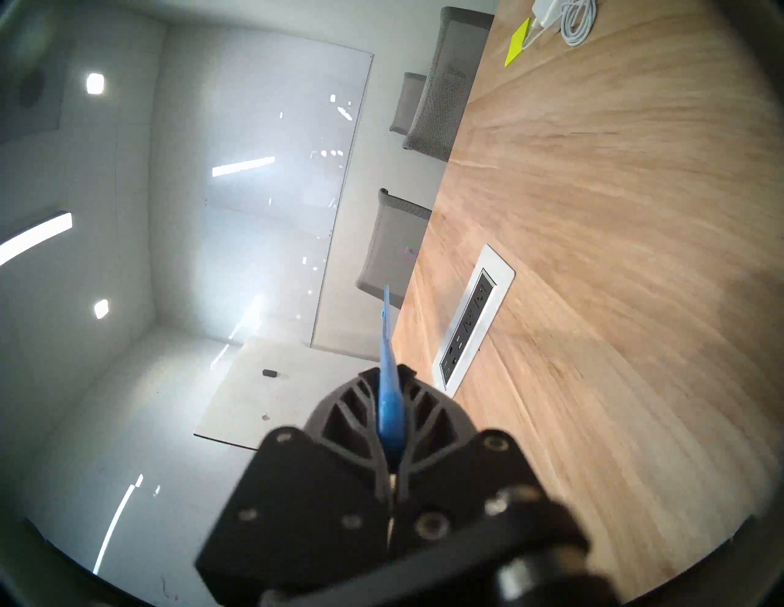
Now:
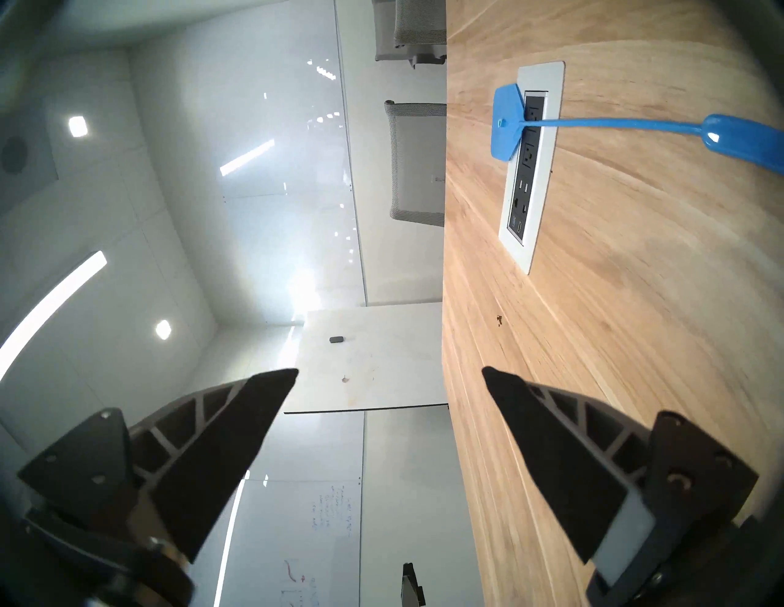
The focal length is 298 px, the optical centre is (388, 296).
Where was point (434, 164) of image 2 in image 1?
[406, 255]
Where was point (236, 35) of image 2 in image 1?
[272, 57]
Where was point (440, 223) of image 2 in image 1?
[397, 306]
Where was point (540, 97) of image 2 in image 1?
[490, 284]
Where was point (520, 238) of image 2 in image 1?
[445, 381]
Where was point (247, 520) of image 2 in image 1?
[131, 527]
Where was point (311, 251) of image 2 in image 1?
[273, 278]
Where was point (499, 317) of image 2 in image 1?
hidden
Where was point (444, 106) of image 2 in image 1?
[429, 213]
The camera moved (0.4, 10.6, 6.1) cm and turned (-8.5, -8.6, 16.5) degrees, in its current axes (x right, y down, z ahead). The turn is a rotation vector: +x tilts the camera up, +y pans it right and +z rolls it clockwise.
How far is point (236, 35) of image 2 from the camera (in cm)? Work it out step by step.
Match in image 1: (272, 57)
Lens distortion: too large to triangulate
Depth by eye ≈ 188.9 cm
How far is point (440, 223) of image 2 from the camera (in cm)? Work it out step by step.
Match in image 1: (397, 306)
Lens distortion: small
Corrected for the turn = (397, 306) rotated by (8.5, 8.6, -16.5) degrees = (438, 252)
Disparity in y = 252 − 223 = 29 px
Pixels from centre = 252 − 296 = -44 px
Depth = (focal length × move down − pixels from centre × move ahead) / disparity = (298 × 10.6 − (-44) × 6.1) / 29 = (3158.8 − (-268.4)) / 29 = 3427.2 / 29 = 118.2 cm
